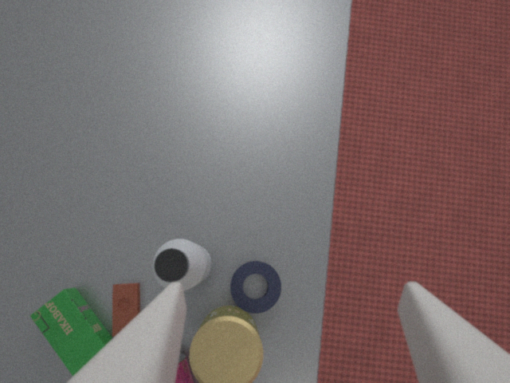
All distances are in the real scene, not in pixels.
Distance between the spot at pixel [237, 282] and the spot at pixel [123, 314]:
6 inches
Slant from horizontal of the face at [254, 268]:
0°
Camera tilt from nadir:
10°
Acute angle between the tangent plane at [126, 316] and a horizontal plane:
0°
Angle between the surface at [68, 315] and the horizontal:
0°
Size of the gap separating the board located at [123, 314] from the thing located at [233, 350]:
3 inches
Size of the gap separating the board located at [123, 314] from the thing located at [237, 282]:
5 inches
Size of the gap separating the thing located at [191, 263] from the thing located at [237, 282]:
1 inch
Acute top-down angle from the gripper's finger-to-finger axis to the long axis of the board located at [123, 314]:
87°
